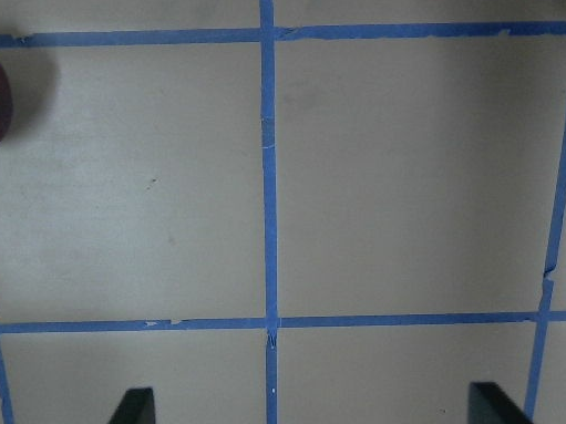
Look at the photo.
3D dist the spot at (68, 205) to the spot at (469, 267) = 33.8 cm
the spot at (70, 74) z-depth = 38.7 cm
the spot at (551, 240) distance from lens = 43.8 cm
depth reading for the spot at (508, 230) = 43.5 cm
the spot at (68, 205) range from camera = 41.5 cm
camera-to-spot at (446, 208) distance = 42.7 cm
